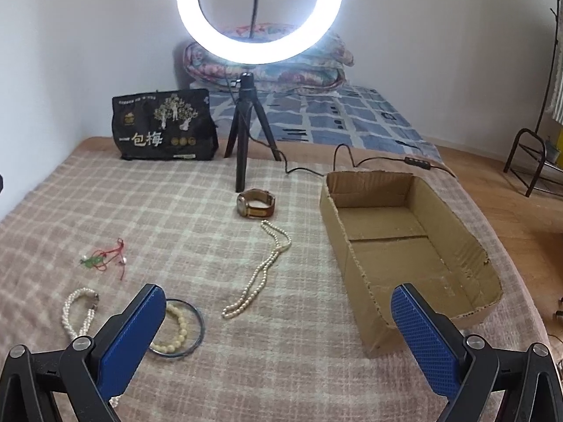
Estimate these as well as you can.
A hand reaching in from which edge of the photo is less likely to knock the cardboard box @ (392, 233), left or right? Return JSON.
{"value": "left"}
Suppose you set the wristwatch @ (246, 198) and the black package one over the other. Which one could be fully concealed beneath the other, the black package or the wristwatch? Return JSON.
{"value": "the wristwatch"}
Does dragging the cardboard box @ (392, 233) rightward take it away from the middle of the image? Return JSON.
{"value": "yes"}
